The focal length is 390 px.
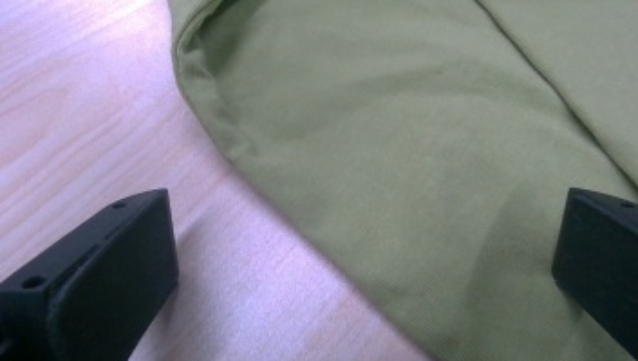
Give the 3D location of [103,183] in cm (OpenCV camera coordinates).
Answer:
(-5.9, 0.1, 10.9)

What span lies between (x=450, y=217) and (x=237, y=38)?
88 mm

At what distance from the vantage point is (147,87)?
0.124 metres

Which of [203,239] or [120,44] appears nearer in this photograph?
[203,239]

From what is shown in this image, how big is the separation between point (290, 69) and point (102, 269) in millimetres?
82

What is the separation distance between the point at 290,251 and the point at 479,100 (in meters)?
0.074

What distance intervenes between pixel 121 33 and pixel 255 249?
0.092 m

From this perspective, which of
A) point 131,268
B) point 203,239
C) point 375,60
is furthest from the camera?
point 375,60

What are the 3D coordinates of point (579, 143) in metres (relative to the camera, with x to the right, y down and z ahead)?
(0.076, -0.011, 0.112)

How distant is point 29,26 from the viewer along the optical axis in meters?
0.136

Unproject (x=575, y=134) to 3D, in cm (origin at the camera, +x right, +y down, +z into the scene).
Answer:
(7.6, -1.4, 11.4)

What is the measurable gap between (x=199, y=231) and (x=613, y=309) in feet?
0.299

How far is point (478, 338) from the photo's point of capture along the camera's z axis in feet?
0.294

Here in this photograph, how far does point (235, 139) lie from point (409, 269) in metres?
0.058

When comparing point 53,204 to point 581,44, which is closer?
point 53,204

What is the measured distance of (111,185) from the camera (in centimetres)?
10.9

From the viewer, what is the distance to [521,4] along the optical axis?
136mm

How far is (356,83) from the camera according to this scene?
12.1 cm

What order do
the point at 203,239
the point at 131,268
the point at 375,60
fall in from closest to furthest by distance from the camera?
the point at 131,268 → the point at 203,239 → the point at 375,60

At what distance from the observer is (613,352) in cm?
8.8

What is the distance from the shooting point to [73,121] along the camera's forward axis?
0.387 ft

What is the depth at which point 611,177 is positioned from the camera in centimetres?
10.7

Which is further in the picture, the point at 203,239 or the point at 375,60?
the point at 375,60
